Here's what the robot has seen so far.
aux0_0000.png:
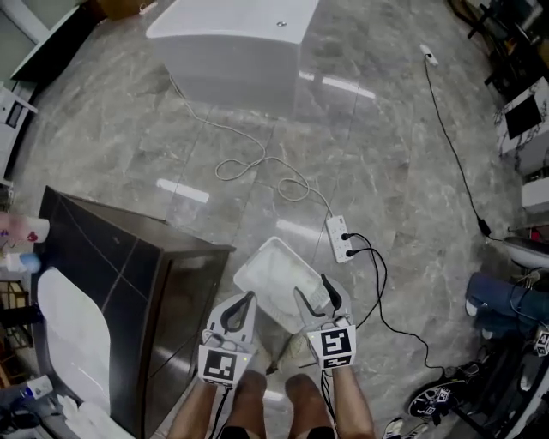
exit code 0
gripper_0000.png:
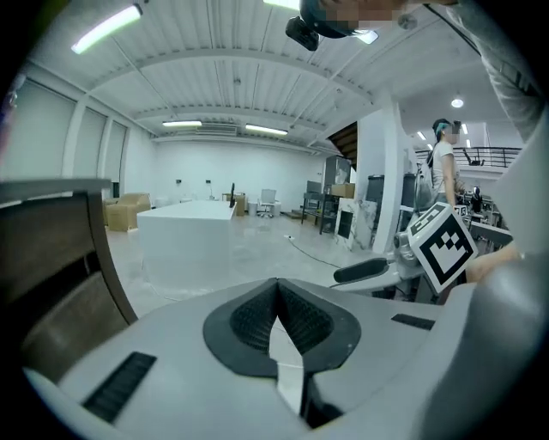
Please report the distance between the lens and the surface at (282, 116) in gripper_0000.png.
Somewhere near 302 centimeters.
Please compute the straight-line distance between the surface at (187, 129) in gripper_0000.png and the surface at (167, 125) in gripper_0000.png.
It's about 99 centimeters.
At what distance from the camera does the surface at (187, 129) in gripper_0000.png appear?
Somewhere near 350 centimeters.
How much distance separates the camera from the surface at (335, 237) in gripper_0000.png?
Somewhere near 229 centimeters.
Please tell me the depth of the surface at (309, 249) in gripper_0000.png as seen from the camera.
Its depth is about 195 centimeters.
